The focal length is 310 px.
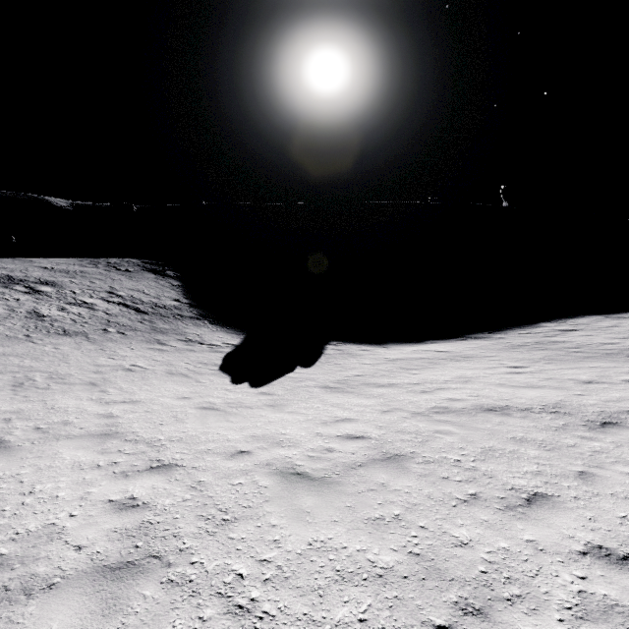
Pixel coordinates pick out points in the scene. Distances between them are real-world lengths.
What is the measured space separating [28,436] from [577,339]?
2181 centimetres

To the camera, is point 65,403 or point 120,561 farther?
point 65,403

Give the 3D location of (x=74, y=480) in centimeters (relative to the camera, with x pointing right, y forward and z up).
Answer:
(-370, 484, -255)

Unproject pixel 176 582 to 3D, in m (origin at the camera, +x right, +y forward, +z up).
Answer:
(-1.35, 3.08, -2.62)

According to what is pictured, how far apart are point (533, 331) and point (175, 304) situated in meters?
24.7

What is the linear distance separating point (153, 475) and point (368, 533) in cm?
346

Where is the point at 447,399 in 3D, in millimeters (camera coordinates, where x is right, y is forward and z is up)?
(3943, 9312, -2517)

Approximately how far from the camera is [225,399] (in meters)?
9.43

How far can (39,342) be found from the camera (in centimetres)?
1352

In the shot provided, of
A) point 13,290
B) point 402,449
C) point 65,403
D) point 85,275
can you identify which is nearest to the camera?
point 402,449

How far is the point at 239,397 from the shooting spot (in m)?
9.70

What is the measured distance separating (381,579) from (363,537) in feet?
1.92

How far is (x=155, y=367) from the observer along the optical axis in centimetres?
1225

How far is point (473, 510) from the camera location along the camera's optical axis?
14.0 ft

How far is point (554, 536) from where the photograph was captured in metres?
3.77

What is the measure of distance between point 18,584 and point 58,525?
0.84 meters

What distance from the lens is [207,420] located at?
7.76 meters

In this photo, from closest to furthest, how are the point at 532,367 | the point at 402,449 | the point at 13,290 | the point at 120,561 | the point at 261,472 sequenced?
the point at 120,561
the point at 261,472
the point at 402,449
the point at 532,367
the point at 13,290

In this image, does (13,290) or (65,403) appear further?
(13,290)

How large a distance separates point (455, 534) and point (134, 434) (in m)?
6.26

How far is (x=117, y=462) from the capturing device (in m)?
5.46

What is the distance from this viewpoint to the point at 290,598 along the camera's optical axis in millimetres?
2934
